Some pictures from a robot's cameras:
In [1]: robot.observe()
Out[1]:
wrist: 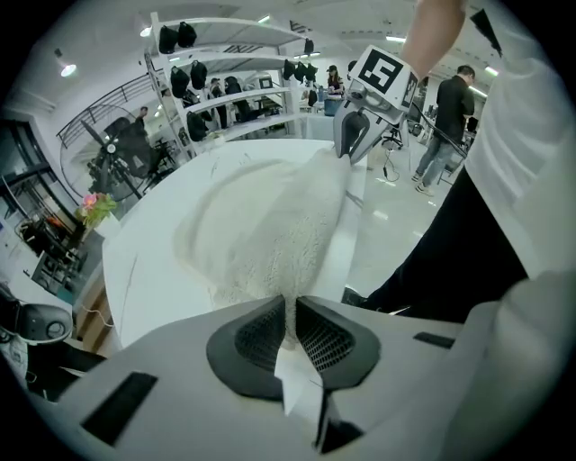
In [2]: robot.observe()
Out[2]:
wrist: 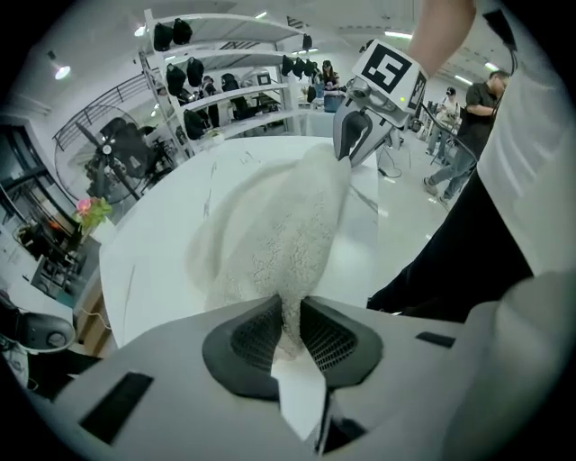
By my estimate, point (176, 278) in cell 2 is 15.2 cm from the camera.
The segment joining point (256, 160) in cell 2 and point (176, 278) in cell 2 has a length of 32.2 cm.
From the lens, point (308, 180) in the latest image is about 19.3 cm away.
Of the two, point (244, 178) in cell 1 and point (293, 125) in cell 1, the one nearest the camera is point (244, 178) in cell 1.
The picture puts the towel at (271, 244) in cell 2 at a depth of 14.0 cm.
